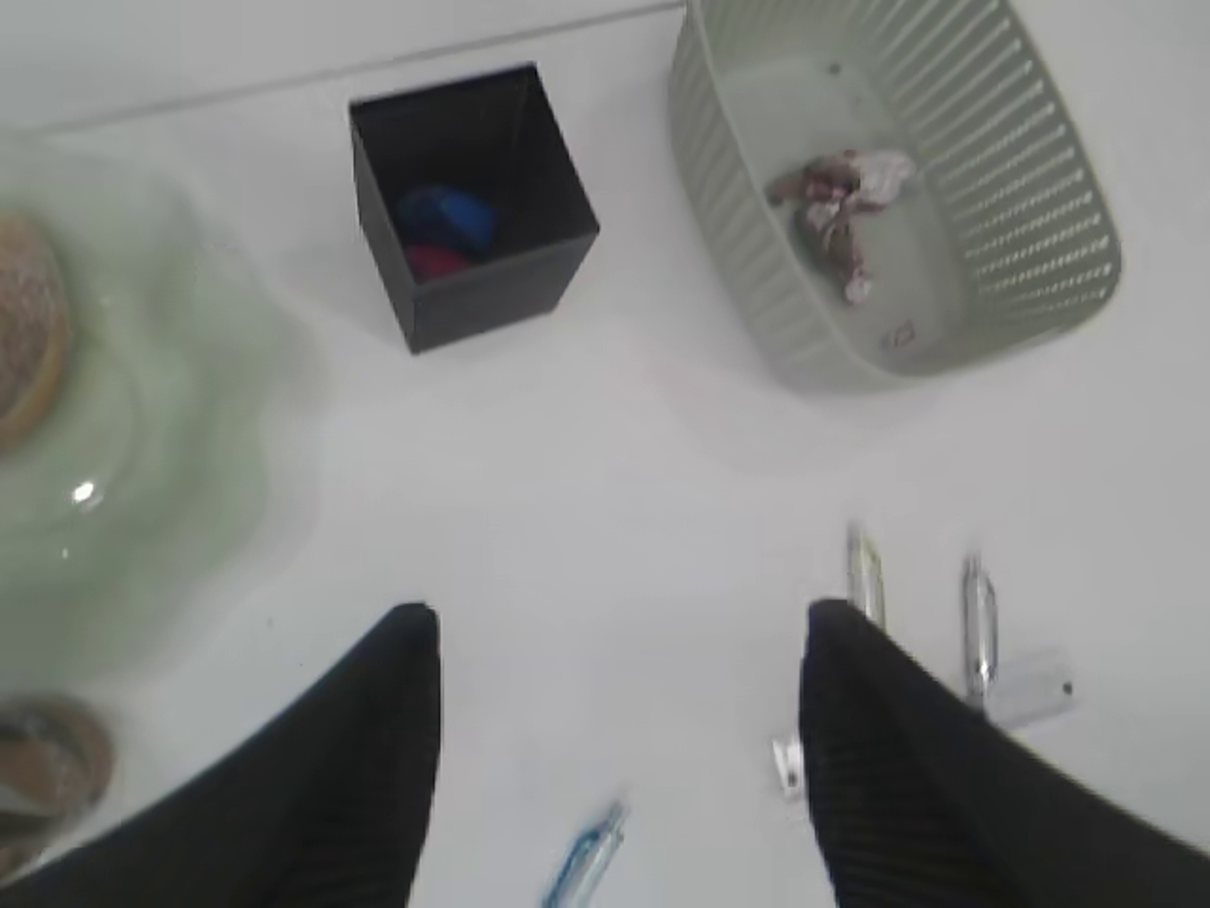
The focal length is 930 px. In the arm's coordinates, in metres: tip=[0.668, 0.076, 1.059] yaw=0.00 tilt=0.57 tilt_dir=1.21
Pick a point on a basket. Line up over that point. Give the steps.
Basket: at (993, 256)
Where the gripper would land: (463, 603)
Gap right in the picture ≈ 0.254 m
Gap up in the picture ≈ 0.172 m
Picture right, in the arm's axes = (cos(yaw), sin(yaw)) = (cos(0.00), sin(0.00)) = (1.000, 0.000)
Picture up, in the arm's axes = (-sin(yaw), cos(yaw)) = (0.000, 1.000)
Move = gap right * picture right + gap up * picture up = 0.254 * (1.000, 0.000) + 0.172 * (0.000, 1.000) = (0.254, 0.172) m
New position = tip + move = (0.668, 0.076) + (0.254, 0.172) = (0.922, 0.248) m
Length of the move = sqrt(0.254^2 + 0.172^2) = 0.307 m
Lined up to begin with (within 0.02 m)? 0.307 >= 0.02, so no
